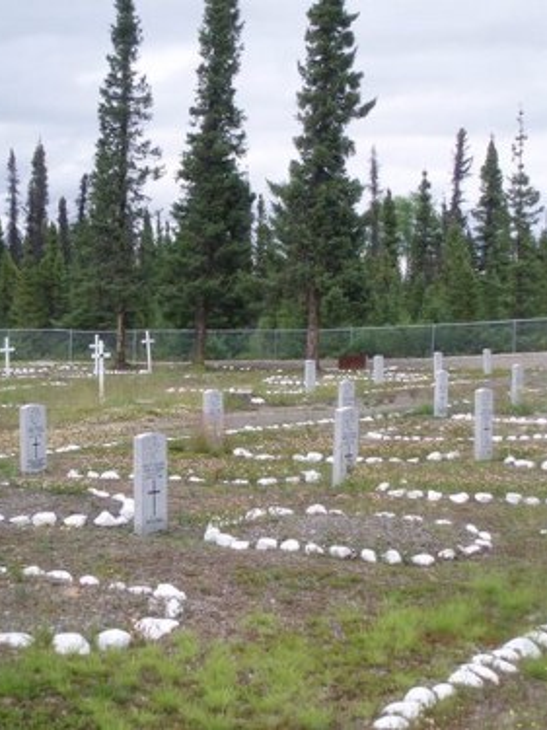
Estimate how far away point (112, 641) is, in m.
7.90
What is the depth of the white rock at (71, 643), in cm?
776.6
